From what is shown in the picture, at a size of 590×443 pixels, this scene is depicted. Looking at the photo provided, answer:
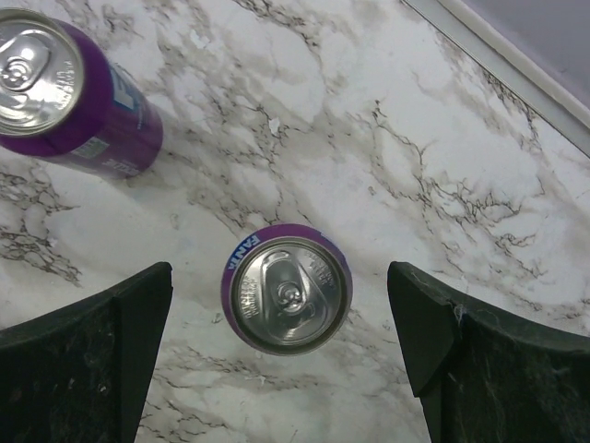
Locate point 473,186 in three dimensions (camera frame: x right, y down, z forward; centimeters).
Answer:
(14.3, -2.9, 29.3)

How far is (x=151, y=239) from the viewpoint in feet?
0.879

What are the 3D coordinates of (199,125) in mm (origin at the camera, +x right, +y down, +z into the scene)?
(-73, -73, 272)

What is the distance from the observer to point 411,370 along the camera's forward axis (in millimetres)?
123

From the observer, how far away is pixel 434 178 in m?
0.290

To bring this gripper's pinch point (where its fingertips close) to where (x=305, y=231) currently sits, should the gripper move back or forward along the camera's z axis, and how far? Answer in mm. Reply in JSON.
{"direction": "forward", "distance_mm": 21}

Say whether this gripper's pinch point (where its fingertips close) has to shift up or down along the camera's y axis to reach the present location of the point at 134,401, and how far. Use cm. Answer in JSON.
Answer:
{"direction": "down", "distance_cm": 3.6}

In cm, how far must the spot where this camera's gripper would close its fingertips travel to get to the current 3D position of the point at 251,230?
12.9

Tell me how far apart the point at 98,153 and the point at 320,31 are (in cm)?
19.1

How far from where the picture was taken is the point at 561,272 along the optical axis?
300 millimetres

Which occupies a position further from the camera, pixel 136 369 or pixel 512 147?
pixel 512 147

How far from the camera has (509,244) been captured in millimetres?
296

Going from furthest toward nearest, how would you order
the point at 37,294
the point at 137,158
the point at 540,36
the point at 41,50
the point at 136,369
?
the point at 540,36
the point at 37,294
the point at 137,158
the point at 41,50
the point at 136,369

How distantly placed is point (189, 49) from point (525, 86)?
0.894 ft

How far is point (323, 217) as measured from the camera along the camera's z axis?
0.920 ft

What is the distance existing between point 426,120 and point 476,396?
0.820 feet

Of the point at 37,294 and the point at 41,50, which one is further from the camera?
the point at 37,294

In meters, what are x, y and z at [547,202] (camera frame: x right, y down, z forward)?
(0.209, -0.017, 0.299)

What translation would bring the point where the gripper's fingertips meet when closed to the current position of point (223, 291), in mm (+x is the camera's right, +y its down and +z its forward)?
(-28, 14, 21)

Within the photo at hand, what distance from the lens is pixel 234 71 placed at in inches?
10.81

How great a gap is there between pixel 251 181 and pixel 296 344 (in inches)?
5.72

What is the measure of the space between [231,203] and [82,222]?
109 mm

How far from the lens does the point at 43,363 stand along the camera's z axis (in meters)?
0.070

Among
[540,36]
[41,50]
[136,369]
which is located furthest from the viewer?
[540,36]

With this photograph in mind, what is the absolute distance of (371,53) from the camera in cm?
28.5

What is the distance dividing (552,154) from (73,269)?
39.0cm

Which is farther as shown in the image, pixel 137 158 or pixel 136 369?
pixel 137 158
